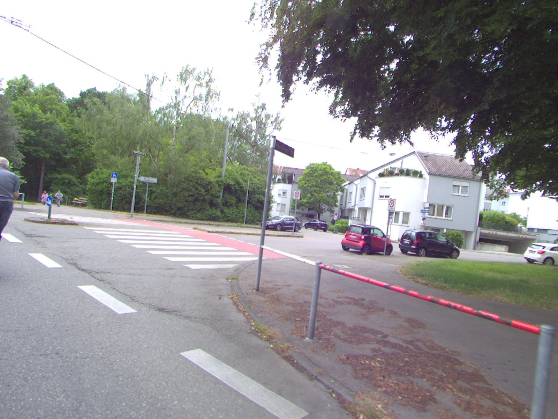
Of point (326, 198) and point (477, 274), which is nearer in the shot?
point (477, 274)

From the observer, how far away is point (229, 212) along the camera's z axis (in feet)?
109

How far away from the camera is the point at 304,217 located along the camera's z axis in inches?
2693

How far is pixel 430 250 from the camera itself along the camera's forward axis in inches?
804

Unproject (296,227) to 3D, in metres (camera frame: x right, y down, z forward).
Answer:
(1.74, 1.72, 33.37)

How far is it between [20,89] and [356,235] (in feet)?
213

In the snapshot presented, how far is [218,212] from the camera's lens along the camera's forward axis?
32098mm

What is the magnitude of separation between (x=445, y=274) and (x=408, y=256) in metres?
9.89

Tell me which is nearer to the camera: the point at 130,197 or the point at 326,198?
the point at 130,197

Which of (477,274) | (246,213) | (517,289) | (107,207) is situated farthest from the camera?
(246,213)

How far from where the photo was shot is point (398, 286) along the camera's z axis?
28.3 ft

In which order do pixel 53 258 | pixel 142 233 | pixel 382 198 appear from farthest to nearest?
pixel 382 198, pixel 142 233, pixel 53 258

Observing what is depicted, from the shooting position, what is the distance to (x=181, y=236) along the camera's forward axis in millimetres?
15412

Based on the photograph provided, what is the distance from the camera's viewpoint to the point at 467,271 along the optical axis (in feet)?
39.5

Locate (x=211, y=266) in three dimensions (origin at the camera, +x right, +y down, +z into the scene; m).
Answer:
(-1.80, 1.48, 9.40)

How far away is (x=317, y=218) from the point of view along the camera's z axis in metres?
69.8

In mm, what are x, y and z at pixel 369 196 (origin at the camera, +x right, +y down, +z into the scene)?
(11420, -1521, 42680)

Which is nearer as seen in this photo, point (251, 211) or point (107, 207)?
point (107, 207)

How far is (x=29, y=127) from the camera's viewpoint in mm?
38501

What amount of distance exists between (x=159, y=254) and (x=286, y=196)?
5892 cm

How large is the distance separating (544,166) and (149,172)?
89.9ft

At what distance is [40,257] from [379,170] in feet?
130

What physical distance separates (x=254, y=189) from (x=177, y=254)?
84.0 ft
